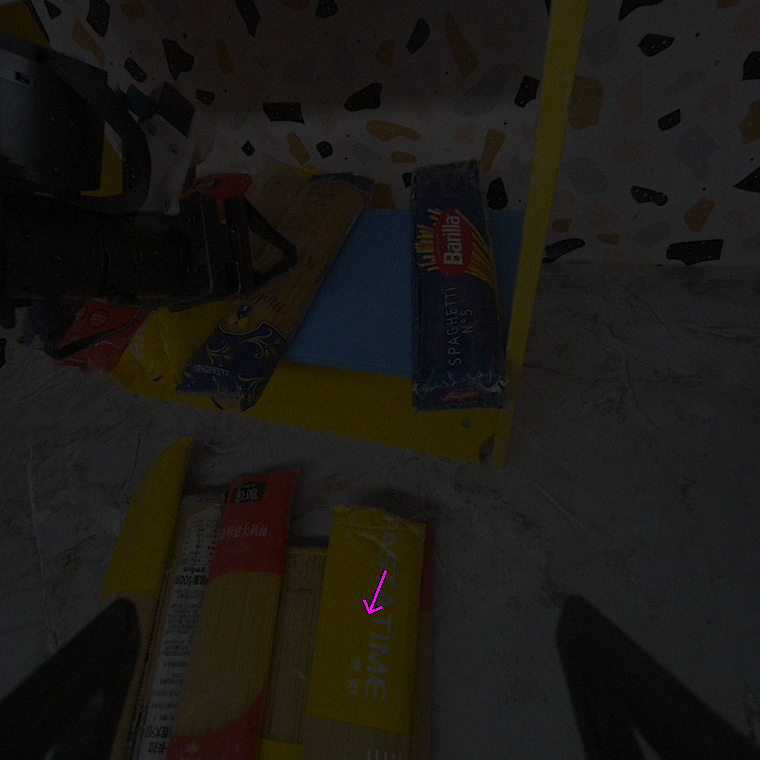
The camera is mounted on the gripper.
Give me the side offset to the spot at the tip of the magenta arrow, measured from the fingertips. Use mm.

18 millimetres right

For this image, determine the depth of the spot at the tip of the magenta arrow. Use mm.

About 336 millimetres

